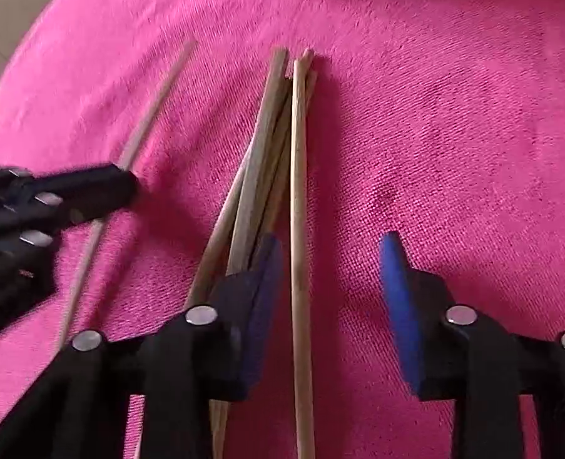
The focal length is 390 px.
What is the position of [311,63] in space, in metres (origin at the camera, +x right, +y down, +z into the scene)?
(0.012, -0.073, 0.159)

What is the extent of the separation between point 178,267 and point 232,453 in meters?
0.080

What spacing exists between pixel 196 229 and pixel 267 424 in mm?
83

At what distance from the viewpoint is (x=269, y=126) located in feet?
0.495

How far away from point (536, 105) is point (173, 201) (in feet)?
0.523

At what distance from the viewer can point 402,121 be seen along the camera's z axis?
0.142 meters

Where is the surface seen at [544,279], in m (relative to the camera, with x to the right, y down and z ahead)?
(0.092, 0.023, 0.116)

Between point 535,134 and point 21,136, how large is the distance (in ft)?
0.943

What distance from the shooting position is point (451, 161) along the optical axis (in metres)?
0.134

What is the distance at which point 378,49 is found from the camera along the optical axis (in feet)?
0.496

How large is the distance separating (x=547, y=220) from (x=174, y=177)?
0.154 metres

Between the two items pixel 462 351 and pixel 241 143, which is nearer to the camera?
pixel 462 351

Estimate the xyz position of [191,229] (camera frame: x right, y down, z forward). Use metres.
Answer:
(-0.038, 0.001, 0.157)

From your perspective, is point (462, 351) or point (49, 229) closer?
point (462, 351)

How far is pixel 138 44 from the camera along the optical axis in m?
0.193

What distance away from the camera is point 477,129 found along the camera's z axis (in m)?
0.133

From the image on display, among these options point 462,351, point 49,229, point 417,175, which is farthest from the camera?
point 417,175

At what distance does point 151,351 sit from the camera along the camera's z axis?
0.243 ft

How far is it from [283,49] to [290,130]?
3.8cm

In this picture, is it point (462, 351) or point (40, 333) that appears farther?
point (40, 333)

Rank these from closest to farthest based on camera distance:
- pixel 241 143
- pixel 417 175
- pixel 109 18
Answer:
pixel 417 175 → pixel 241 143 → pixel 109 18

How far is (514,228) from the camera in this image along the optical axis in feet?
0.401

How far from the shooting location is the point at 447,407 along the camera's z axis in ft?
0.386
